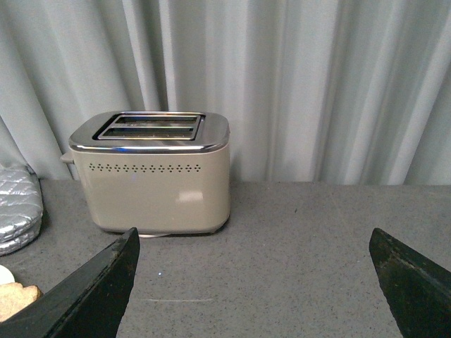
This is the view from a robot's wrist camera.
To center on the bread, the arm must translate left.
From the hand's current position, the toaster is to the left.
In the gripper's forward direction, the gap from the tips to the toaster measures 29 cm.
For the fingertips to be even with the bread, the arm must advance 16 cm.
